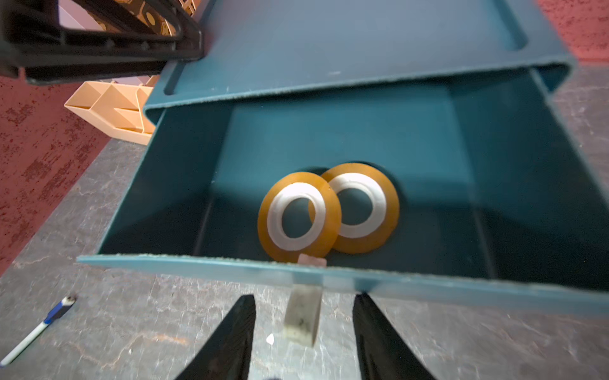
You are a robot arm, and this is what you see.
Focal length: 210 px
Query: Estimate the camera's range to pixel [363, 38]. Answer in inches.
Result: ~4.1 in
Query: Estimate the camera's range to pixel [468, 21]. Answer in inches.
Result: ~3.7 in
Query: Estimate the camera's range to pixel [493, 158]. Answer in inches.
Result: ~4.2 in
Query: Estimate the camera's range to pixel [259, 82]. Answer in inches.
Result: ~4.2 in
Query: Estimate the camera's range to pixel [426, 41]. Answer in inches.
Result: ~3.7 in
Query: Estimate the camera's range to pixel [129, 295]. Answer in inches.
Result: ~12.4 in
